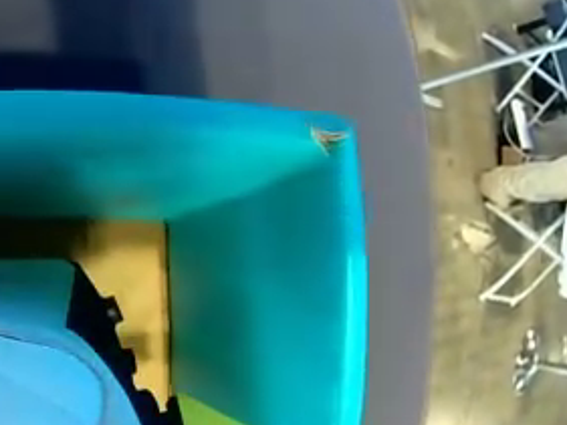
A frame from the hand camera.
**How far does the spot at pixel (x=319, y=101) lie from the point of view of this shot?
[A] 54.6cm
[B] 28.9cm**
[B] 28.9cm

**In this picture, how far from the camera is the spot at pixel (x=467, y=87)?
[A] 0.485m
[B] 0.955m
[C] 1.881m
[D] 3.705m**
[C] 1.881m

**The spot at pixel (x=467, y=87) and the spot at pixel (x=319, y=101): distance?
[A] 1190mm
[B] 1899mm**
[B] 1899mm

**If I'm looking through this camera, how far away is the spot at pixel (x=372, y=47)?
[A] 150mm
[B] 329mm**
[B] 329mm

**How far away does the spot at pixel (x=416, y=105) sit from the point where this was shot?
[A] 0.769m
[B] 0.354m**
[B] 0.354m

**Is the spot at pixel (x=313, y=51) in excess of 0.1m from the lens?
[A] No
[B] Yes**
[B] Yes

